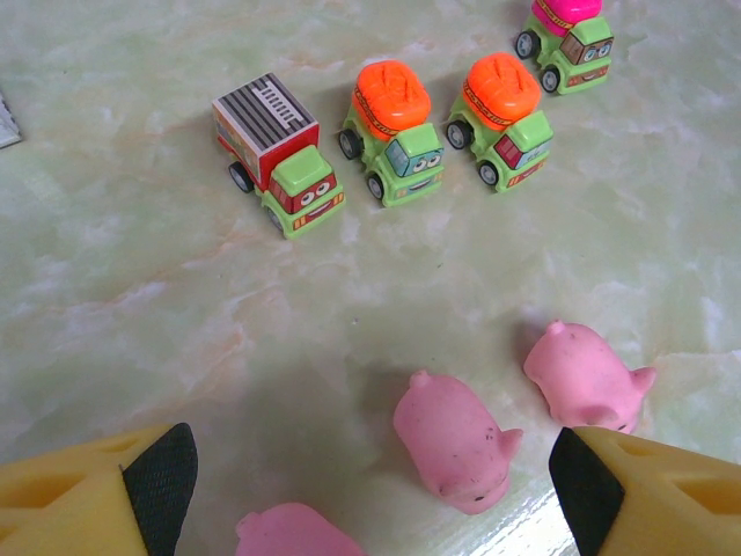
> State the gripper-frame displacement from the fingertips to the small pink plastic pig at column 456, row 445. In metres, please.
right: 0.025 m / down: 0.043 m / forward: 0.031 m
